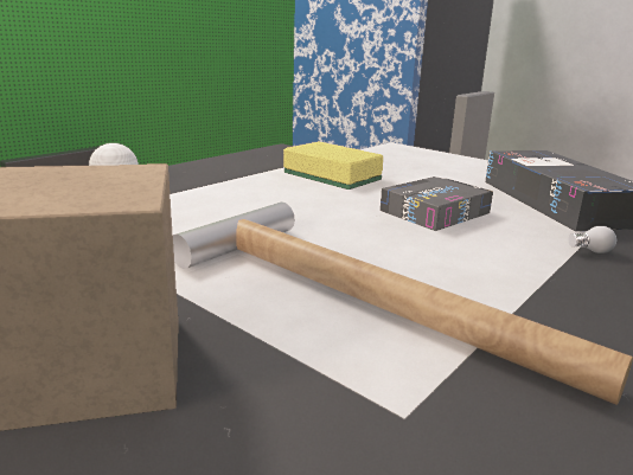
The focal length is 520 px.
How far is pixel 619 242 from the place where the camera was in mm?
468

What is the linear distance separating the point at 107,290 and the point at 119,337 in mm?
23

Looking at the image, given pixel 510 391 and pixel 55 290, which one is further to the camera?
pixel 510 391

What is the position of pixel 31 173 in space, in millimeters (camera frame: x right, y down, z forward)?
(-139, -31, 255)

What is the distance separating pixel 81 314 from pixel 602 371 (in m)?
0.240

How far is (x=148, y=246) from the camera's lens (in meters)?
0.215

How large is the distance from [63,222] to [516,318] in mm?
228

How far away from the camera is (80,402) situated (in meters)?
0.234

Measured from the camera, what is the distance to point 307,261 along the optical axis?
0.362 m

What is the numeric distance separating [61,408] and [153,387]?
39 mm

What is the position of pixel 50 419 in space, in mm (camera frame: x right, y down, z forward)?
(-117, 80, 234)

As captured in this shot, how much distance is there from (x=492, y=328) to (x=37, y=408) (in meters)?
0.225

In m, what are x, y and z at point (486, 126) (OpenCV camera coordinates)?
(0.592, -0.388, 1.794)

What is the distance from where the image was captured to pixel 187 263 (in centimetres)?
38.1

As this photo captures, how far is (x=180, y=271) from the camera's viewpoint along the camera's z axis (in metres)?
0.382

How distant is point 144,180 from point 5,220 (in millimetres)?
66

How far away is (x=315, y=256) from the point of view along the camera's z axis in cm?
36.0

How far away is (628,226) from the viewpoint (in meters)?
0.498

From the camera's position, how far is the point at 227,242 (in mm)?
399
